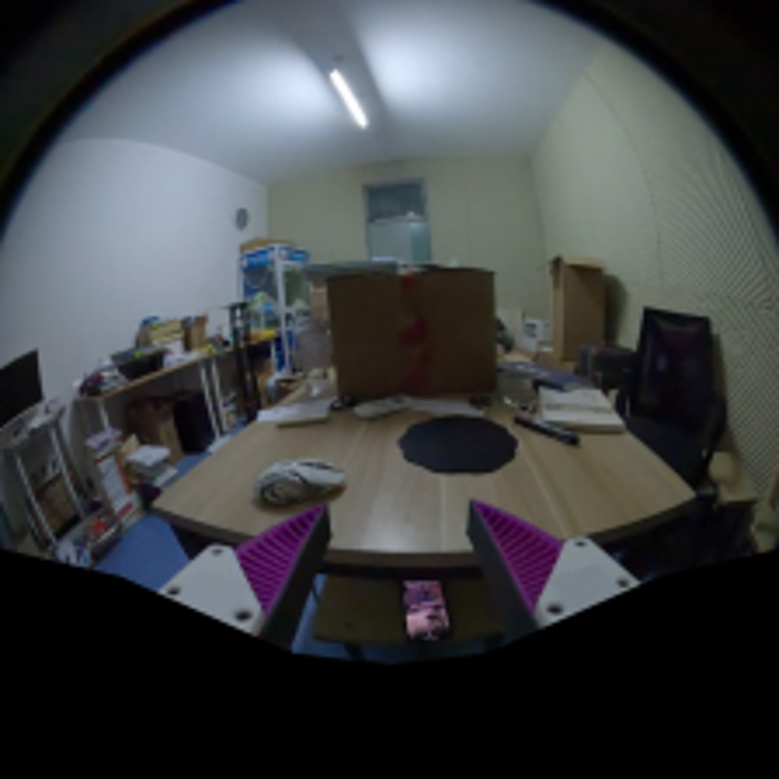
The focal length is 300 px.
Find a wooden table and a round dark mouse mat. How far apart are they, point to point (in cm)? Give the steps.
Wooden table: pixel (384, 523), depth ≈ 32.0 cm
Round dark mouse mat: pixel (457, 443), depth ≈ 49.7 cm
Difference in the image plane ≈ 13.4 cm
Depth difference = 49.7 - 32.0 = 17.7 cm
Straight-line distance = √(difference in the image plane² + depth difference²) = √(13.4² + 17.7²) = 22.2 cm
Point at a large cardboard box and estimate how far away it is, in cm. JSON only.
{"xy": [412, 332], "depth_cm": 72.6}
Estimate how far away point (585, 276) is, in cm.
180.9
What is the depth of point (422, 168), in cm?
340.1
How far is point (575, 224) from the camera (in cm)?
227.2
